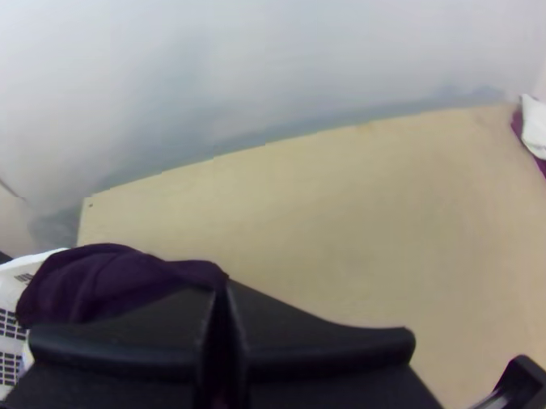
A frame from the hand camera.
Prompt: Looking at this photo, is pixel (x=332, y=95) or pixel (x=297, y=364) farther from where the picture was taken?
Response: pixel (x=332, y=95)

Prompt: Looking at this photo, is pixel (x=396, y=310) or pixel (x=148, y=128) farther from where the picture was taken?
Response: pixel (x=148, y=128)

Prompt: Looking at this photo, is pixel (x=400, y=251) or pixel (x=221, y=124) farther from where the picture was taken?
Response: pixel (x=221, y=124)

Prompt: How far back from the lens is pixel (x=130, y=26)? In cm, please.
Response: 35.7 cm

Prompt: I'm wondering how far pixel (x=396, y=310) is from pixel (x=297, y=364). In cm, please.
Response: 36.4 cm

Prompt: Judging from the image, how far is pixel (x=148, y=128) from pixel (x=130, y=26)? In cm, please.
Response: 24.1 cm

